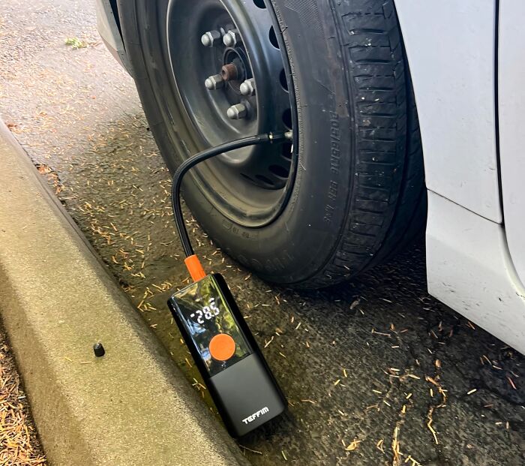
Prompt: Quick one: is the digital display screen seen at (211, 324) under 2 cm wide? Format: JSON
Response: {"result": false}

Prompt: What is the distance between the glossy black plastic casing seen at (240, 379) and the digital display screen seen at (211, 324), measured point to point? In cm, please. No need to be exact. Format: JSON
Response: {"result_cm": 6}

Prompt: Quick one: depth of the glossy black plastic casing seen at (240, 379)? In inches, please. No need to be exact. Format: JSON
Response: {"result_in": 32}

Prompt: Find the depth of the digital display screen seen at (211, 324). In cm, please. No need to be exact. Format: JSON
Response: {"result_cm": 82}

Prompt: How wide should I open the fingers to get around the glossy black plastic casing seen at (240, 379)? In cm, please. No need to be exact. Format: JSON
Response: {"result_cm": 7}

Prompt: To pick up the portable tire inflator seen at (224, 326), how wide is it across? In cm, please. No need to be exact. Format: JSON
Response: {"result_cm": 7}

